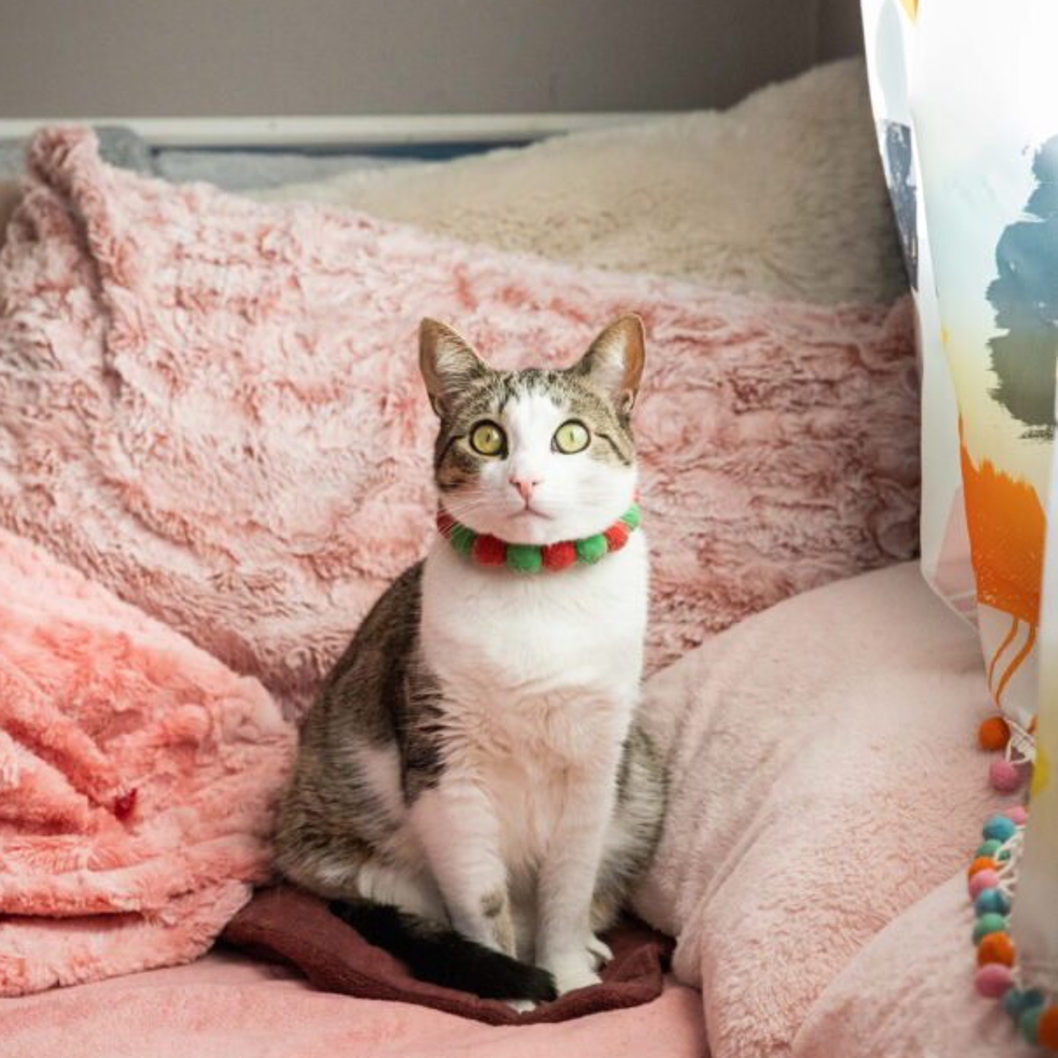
From where the picture was taken, the cream fur pillow at pixel (x=679, y=198) is about 158 centimeters away.
The camera is separated from the spot at (x=672, y=583) by 145 centimeters.
As the crow flies, the cat at pixel (x=494, y=695) to the cream fur pillow at pixel (x=679, y=198) is 49 centimeters.
The 3D distance between the spot at (x=98, y=822) and the spot at (x=672, y=583) comes to 38 centimeters.
The range from the camera to the cat at pixel (x=494, y=695) is 125 centimeters.
The scene depth at the spot at (x=355, y=109) is 179 centimeters.
From where the picture was taken, the spot at (x=689, y=205) is about 158 centimeters away.
The spot at (x=98, y=822) appears at a camera distance of 134 centimeters.
